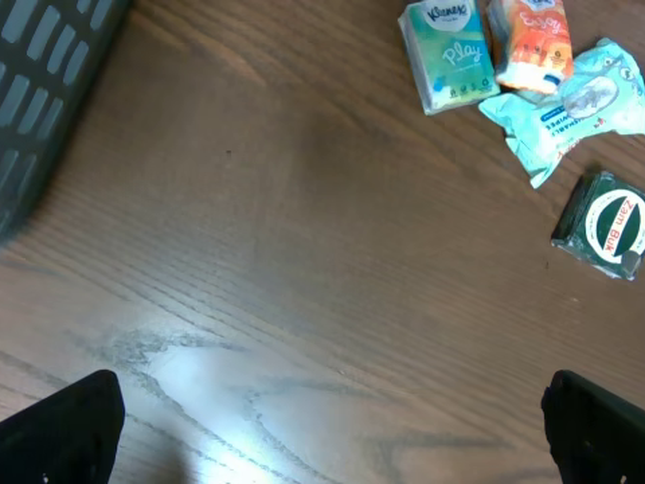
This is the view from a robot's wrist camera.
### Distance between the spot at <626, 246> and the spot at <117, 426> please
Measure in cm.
Looks like 35.8 cm.

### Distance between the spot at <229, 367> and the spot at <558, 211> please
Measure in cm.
Looks like 28.1 cm.

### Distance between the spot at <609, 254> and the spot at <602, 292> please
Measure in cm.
Looks like 4.3 cm.

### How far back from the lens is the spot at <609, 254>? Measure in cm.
About 32.1 cm.

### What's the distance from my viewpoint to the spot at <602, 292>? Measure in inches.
Roughly 13.7 in from the viewpoint.

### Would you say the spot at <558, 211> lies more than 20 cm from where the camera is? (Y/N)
Y

